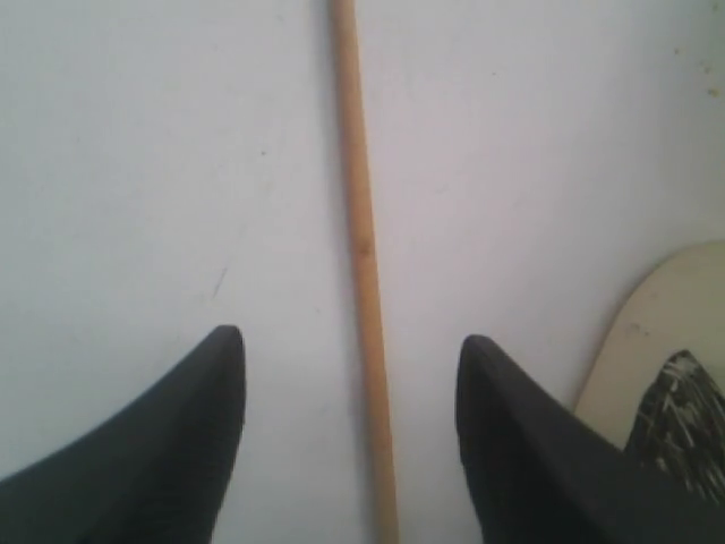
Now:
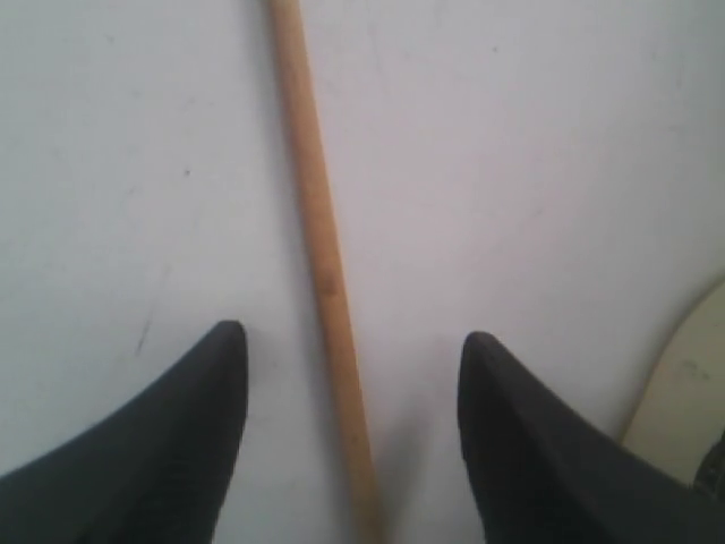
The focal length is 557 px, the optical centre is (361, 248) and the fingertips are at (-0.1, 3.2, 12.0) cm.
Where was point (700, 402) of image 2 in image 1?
[641, 355]
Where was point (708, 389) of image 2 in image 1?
[648, 344]
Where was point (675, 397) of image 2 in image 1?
[622, 354]
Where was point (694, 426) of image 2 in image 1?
[636, 375]
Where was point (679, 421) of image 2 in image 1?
[624, 372]
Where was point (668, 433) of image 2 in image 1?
[616, 384]
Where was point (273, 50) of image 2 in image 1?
[337, 64]
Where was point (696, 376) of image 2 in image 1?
[639, 335]
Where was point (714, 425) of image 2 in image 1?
[651, 372]
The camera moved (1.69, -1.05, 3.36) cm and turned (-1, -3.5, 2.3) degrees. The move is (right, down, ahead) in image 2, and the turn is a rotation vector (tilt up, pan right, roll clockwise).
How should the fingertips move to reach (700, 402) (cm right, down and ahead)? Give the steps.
Match in image 1: (641, 355)
Lens distortion: small
Corrected for the turn = (641, 355) rotated by (1, 3.5, -2.3) degrees = (688, 336)
Shift in y = 336 − 402 = -66 px
Pixels from centre = 336 − 248 = 88 px
Depth = (focal length × move down − pixels from centre × move ahead) ÷ shift = (557 × (-1.05) − 88 × 3.36) ÷ (-66) = (-584.85 − 295.68) ÷ (-66) = -880.53 ÷ (-66) = 13.3 cm
Right of the camera = (x − centre x) × depth ÷ focal length = (700 − 361) × 13.3 ÷ 557 = 8.1 cm
Down from the camera = (y − centre y) × depth ÷ focal length = (402 − 248) × 13.3 ÷ 557 = 3.7 cm
From the fingertips = (right, down, depth) − fingertips = (8.1, 3.7, 13.3) − (-0.1, 3.2, 12.0) = (8.2, 0.5, 1.3) cm
Between the fingers? no
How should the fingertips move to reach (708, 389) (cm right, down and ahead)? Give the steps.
Match in image 1: (648, 344)
Lens distortion: small
Corrected for the turn = (648, 344) rotated by (1, 3.5, -2.3) degrees = (695, 325)
Shift in y = 325 − 389 = -64 px
Pixels from centre = 325 − 248 = 77 px
Depth = (focal length × move down − pixels from centre × move ahead) ÷ shift = (557 × (-1.05) − 77 × 3.36) ÷ (-64) = (-584.85 − 258.72) ÷ (-64) = -843.57 ÷ (-64) = 13.2 cm
Right of the camera = (x − centre x) × depth ÷ focal length = (708 − 361) × 13.2 ÷ 557 = 8.2 cm
Down from the camera = (y − centre y) × depth ÷ focal length = (389 − 248) × 13.2 ÷ 557 = 3.3 cm
From the fingertips = (right, down, depth) − fingertips = (8.2, 3.3, 13.2) − (-0.1, 3.2, 12.0) = (8.3, 0.1, 1.2) cm
Between the fingers? no
